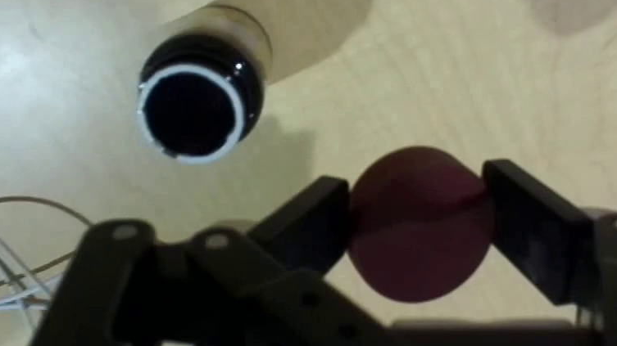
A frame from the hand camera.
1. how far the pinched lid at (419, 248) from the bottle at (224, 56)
9.9 cm
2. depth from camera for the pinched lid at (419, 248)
16.1 cm
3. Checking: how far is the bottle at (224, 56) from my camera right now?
21.0 cm
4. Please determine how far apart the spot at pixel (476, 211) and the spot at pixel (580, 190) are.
2.6 cm
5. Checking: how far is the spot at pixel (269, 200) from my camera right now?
31.5 cm
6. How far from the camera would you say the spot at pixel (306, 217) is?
14.5 cm
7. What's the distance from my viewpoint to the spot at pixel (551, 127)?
29.6 cm
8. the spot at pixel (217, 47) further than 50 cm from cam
nope
